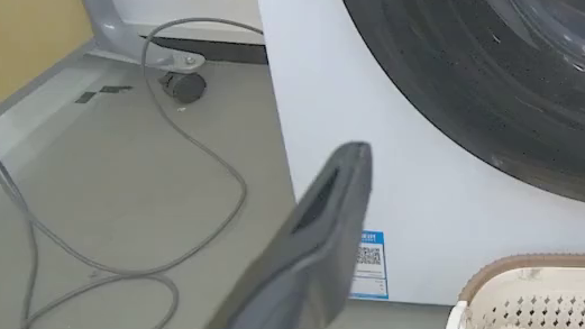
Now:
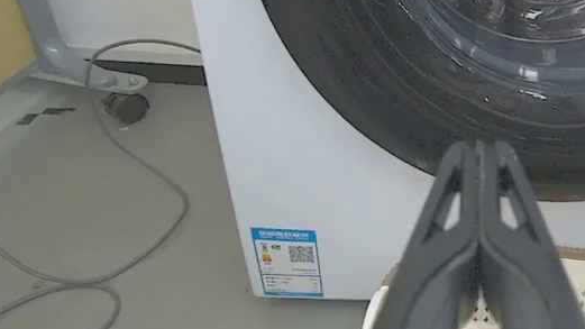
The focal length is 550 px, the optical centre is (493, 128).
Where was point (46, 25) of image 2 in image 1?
[103, 1]
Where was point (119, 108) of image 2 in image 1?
[176, 87]
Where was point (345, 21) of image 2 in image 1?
[429, 5]
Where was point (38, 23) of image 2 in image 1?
out of view
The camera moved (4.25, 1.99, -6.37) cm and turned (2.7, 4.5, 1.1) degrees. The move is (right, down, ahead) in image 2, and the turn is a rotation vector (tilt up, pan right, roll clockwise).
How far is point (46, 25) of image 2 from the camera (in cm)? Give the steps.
Same point in image 1: (103, 1)
Lens distortion: too large to triangulate
Estimated depth ≈ 93.9 cm
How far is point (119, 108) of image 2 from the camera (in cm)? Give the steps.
Same point in image 1: (176, 87)
Lens distortion: too large to triangulate
Estimated depth ≈ 94.5 cm
